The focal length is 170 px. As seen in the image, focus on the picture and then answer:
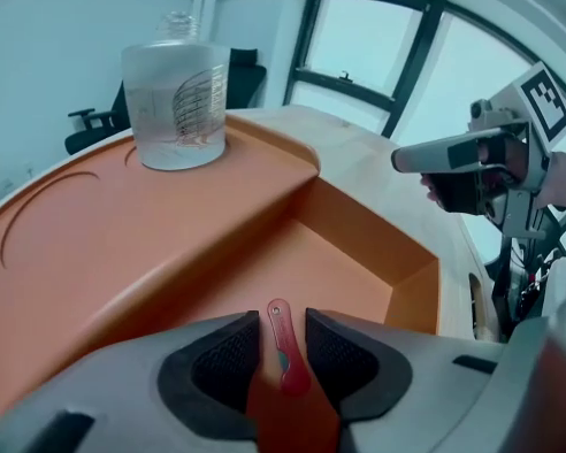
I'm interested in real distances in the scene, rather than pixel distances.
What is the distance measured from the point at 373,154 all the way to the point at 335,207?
409mm

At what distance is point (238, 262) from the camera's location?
0.433ft

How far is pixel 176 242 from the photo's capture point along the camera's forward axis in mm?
67

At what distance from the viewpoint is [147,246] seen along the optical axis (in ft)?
0.204

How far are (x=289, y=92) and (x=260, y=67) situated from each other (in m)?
0.365

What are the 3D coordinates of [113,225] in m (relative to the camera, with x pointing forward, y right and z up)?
(0.063, -0.081, 0.000)

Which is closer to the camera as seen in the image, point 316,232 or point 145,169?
point 145,169

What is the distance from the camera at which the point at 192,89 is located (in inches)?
2.64

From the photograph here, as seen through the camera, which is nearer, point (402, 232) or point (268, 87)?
point (402, 232)

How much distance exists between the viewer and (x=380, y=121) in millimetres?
1104

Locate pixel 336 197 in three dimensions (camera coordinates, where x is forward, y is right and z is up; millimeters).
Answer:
(135, 43, 23)

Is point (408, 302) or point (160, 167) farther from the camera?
point (408, 302)

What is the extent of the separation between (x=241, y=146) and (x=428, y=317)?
18.2cm

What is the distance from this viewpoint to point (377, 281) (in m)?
0.151

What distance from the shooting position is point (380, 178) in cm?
33.2

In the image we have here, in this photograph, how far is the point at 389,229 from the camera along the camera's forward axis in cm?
12.3

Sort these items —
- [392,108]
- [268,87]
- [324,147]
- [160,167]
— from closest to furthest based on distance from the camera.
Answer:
[160,167]
[324,147]
[392,108]
[268,87]

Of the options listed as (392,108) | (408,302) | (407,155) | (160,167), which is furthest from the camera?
(392,108)

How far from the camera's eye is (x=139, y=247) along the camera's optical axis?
0.061m

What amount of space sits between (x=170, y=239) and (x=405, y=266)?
0.168 metres

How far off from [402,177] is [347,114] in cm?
117.5

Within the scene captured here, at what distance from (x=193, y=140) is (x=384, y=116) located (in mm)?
1480

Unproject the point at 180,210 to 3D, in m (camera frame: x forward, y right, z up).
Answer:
(0.078, -0.051, 0.008)
